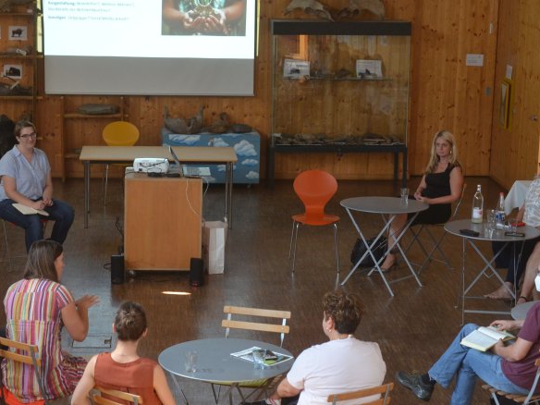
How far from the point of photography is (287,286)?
784cm

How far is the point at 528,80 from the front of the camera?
36.6 ft

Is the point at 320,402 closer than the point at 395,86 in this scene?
Yes

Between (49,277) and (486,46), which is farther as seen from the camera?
(486,46)

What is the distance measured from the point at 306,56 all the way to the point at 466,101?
2157 mm

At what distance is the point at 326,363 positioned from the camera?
13.5 feet

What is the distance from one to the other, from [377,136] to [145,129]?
2883mm

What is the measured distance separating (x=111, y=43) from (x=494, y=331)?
815 centimetres

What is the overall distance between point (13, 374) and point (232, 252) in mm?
4346

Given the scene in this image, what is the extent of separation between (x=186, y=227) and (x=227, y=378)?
12.1 ft

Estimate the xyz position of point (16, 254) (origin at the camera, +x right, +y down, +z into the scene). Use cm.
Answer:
(-217, 45, 851)

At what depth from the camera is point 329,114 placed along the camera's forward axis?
41.2 ft

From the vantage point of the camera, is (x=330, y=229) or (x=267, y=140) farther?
(x=267, y=140)

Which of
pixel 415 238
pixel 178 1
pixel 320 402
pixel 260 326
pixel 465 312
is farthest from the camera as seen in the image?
pixel 178 1

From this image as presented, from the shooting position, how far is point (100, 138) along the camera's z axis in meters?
12.4

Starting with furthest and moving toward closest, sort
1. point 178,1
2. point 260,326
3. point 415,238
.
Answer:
point 178,1, point 415,238, point 260,326

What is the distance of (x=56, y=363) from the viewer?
4626mm

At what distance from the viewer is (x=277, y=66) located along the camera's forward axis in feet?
40.4

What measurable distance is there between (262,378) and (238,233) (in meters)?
5.32

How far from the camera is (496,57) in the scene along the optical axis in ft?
41.3

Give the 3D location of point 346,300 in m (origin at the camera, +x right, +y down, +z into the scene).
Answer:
(0.32, 0.41, 4.24)

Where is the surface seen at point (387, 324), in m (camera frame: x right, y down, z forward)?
(0.81, 0.84, 6.93)

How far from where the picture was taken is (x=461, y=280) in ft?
24.6
